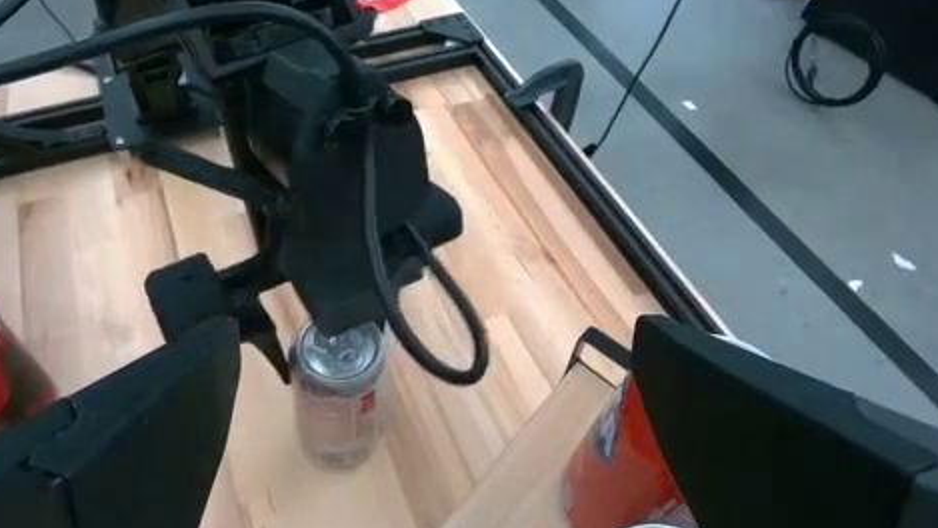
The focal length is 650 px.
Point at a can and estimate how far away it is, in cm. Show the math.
Pixel: (337, 363)
Edges: (295, 396), (383, 396)
Size in the image = 383 − 295 = 88 px
Real size ≈ 5.7 cm
Depth = focal length × real size ÷ size in the image = 650 × 5.7 ÷ 88 = 42.1 cm
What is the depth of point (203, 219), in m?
0.630
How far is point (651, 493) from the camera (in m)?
0.241
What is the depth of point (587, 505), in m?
0.288
